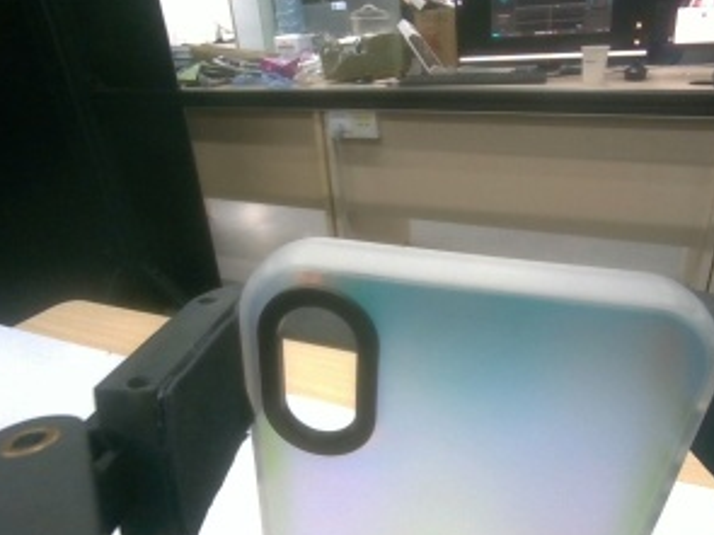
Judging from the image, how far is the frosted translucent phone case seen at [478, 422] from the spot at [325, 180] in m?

around 1.77 m

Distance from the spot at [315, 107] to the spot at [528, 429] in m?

around 1.59 m

